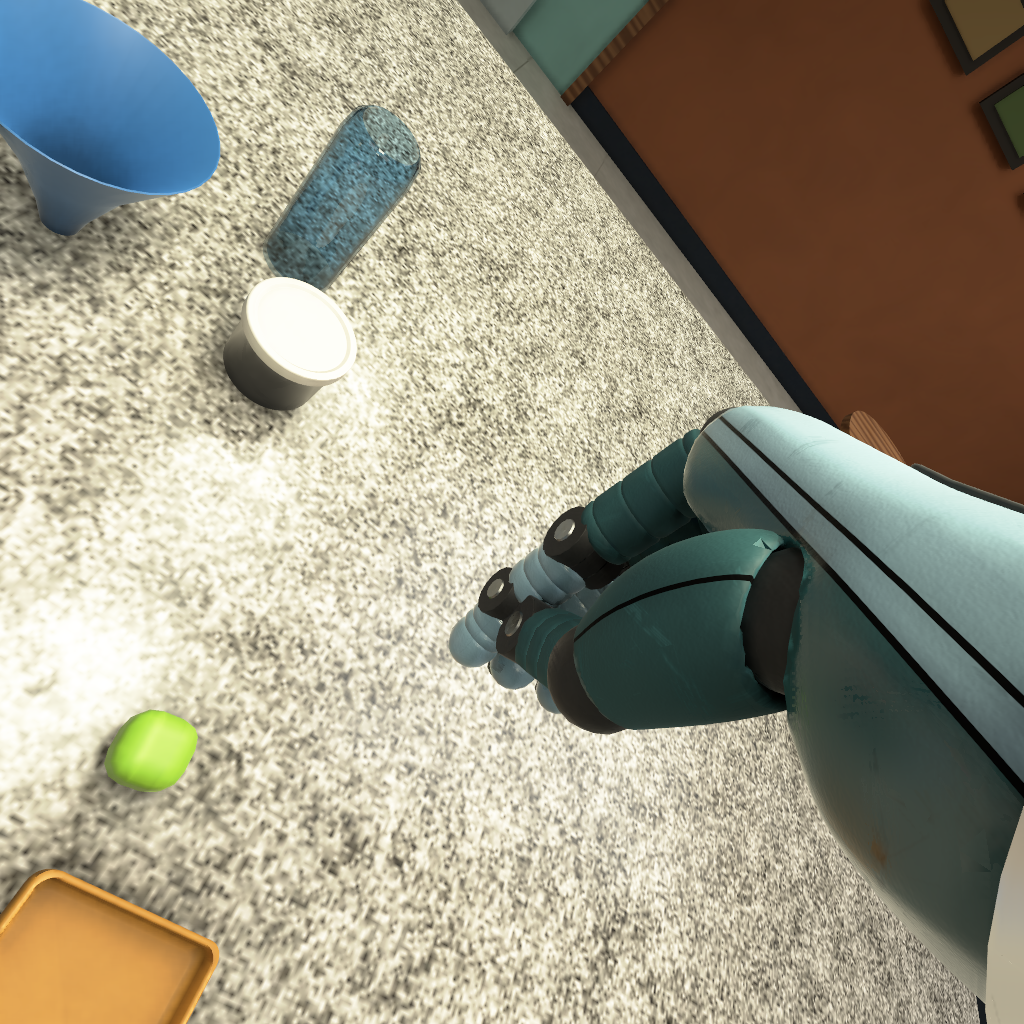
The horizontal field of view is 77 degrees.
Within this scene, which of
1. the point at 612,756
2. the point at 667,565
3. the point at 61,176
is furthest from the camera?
the point at 612,756

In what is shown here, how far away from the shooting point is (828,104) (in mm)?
3036

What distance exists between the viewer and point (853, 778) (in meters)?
0.061

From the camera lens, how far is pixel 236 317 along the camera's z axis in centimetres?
44.2

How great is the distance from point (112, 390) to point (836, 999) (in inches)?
32.78

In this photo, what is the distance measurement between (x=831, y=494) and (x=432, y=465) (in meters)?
0.452

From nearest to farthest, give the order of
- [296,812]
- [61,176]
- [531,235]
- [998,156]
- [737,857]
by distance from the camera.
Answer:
[61,176] → [296,812] → [737,857] → [531,235] → [998,156]

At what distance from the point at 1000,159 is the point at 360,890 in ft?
13.115

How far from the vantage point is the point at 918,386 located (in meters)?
3.849

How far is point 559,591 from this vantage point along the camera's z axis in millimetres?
136

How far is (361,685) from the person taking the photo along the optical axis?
41.0cm

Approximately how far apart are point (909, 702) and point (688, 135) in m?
3.894

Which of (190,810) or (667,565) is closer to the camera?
(667,565)

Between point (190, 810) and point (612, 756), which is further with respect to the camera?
point (612, 756)

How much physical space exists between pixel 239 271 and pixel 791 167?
3.610 meters

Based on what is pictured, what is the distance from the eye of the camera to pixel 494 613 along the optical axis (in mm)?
140

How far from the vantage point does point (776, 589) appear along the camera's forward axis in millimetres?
76

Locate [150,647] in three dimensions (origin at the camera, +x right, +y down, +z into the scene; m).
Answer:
(-0.191, 0.071, 0.336)

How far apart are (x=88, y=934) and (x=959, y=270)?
13.929 feet

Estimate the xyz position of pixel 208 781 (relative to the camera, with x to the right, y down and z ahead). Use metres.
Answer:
(-0.159, 0.141, 0.333)

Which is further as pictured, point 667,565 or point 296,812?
point 296,812

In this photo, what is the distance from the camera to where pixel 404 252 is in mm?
587

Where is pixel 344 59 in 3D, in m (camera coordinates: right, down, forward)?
(-0.165, -0.445, 0.626)
